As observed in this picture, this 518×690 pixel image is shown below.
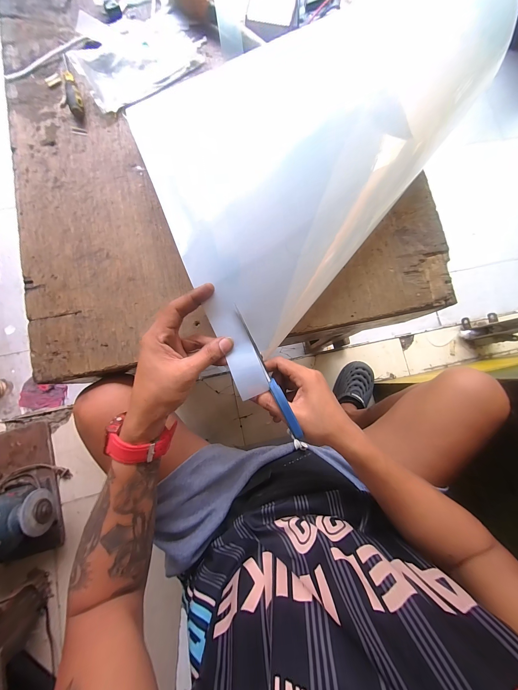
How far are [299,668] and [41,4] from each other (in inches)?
36.39

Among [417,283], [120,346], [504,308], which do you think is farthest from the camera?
[504,308]

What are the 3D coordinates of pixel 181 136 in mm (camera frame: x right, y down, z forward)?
(-110, -297, 360)

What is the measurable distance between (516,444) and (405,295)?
12.05 inches

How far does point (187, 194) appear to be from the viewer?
0.332 metres

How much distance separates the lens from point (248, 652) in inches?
7.96

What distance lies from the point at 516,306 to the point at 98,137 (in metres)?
1.581

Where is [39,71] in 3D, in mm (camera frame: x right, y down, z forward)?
(-349, -436, 402)

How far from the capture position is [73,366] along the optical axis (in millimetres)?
352

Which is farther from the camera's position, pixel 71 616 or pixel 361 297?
pixel 361 297

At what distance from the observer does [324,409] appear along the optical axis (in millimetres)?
301

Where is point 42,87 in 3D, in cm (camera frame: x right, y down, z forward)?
(-34.1, -40.6, 39.9)

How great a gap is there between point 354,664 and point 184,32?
811 millimetres

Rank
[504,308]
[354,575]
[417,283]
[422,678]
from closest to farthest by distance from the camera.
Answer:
[422,678]
[354,575]
[417,283]
[504,308]

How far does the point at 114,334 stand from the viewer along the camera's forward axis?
0.360 meters

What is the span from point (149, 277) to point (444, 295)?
460 mm

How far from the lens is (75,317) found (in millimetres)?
359

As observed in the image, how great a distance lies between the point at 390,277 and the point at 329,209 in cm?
14.2

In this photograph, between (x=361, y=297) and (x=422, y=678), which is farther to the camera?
(x=361, y=297)

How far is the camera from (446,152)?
1.389 m

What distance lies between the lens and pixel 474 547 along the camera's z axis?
289 mm

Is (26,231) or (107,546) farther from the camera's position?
(26,231)

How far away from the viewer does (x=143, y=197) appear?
391 mm
